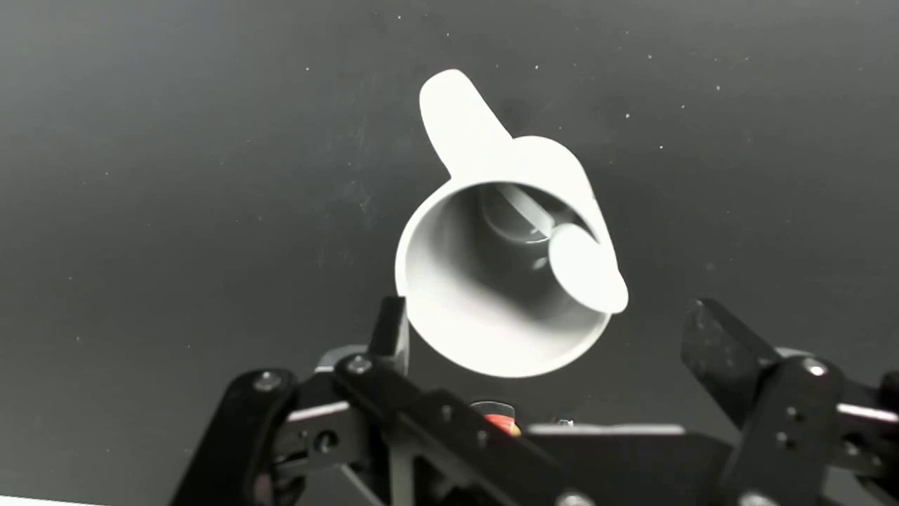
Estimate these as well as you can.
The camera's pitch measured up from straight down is 26 degrees.
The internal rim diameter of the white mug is 0.078 m.
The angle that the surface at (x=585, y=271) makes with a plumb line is 34 degrees.
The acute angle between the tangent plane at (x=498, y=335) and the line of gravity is 2 degrees.
